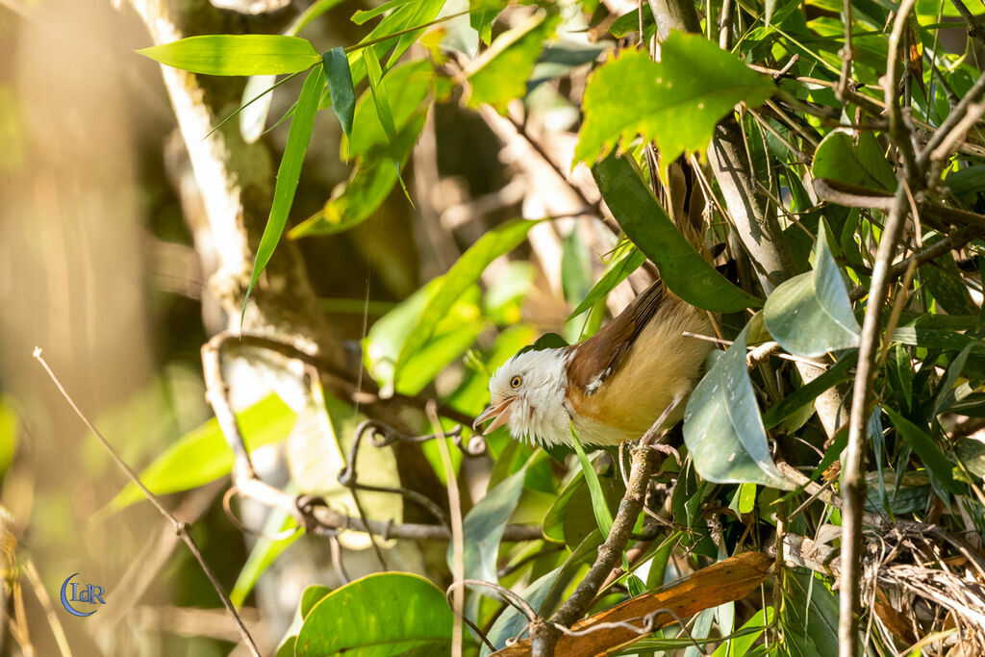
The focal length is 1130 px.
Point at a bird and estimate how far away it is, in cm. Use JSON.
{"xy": [605, 377], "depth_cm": 53.6}
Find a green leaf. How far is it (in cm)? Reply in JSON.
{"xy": [288, 173], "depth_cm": 46.0}
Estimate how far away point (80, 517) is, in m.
0.753
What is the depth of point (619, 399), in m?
0.519
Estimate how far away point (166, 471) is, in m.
0.719
